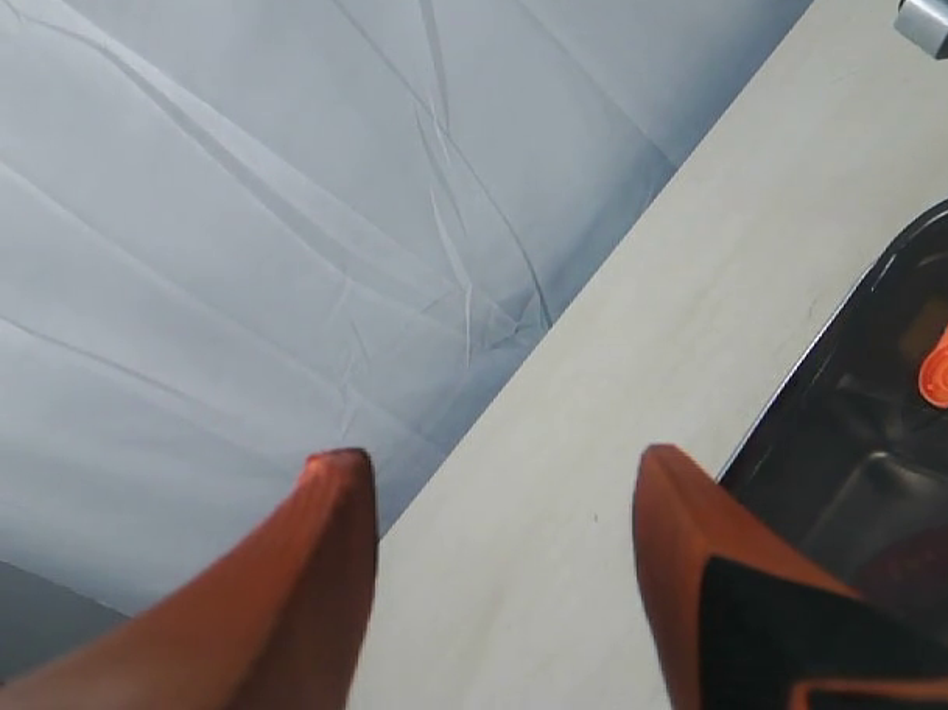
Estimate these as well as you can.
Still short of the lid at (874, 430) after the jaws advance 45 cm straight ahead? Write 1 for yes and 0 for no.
0

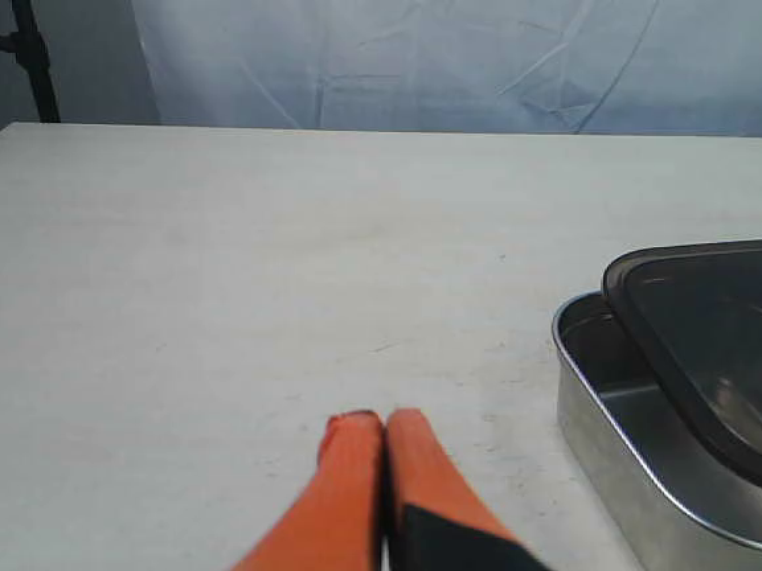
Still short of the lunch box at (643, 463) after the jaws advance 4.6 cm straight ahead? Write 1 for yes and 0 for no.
1

